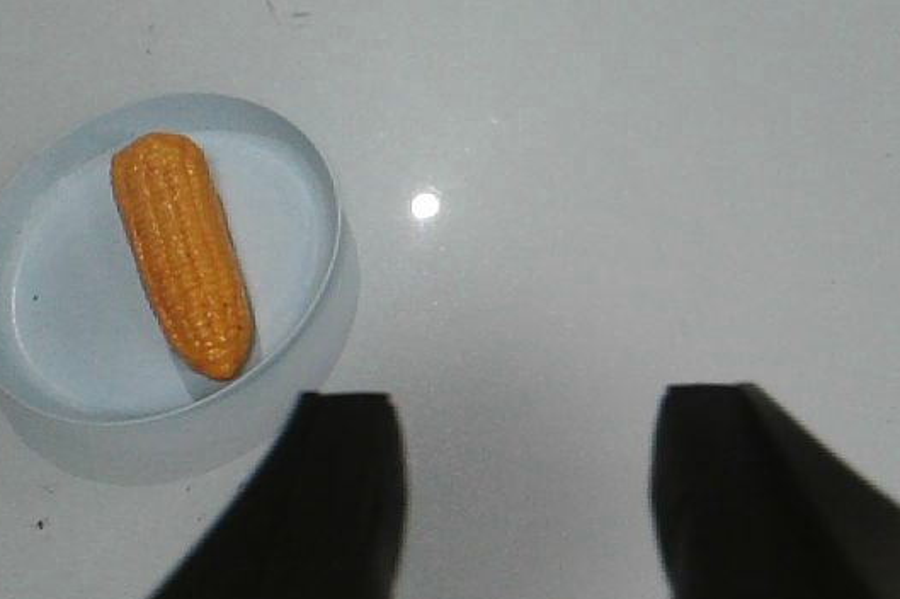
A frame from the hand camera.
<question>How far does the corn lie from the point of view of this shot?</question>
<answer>40.6 centimeters.</answer>
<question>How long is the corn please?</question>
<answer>13.1 centimeters.</answer>
